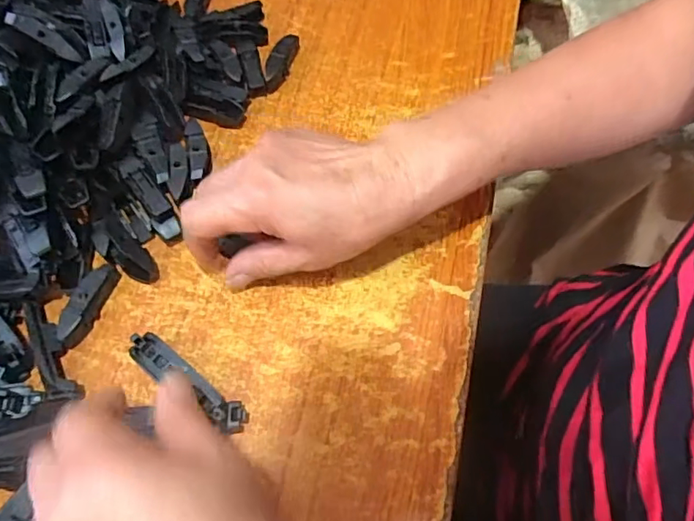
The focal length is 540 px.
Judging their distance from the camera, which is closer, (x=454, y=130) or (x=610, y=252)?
(x=454, y=130)

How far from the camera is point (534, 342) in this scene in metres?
0.408

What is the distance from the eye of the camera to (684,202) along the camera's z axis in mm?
607

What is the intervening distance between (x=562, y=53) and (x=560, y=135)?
0.057m

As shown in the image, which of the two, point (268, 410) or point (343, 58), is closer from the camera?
point (268, 410)

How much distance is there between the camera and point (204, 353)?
0.325m

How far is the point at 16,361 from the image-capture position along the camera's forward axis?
1.021 feet

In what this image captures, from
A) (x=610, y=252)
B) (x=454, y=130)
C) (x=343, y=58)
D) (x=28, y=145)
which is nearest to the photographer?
(x=454, y=130)

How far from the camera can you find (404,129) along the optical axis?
1.001 ft

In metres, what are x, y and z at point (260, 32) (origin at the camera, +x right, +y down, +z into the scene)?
(-0.070, -0.183, 0.437)

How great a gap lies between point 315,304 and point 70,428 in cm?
15.7

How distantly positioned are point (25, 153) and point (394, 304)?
0.257m

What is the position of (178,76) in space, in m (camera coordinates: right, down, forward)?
(-0.124, -0.135, 0.400)

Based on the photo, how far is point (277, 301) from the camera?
0.340 metres

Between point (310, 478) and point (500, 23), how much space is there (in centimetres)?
38.3

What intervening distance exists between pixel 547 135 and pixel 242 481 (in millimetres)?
234

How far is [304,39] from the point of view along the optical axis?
44.6 cm

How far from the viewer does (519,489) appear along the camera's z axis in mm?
352

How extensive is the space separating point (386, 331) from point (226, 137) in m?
0.188

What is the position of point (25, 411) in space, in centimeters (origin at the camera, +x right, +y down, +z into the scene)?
(-17.3, 8.1, 29.2)

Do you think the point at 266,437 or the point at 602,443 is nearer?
the point at 602,443

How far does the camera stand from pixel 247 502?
205 millimetres

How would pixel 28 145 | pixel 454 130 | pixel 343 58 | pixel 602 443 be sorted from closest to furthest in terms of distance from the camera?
pixel 602 443
pixel 454 130
pixel 28 145
pixel 343 58
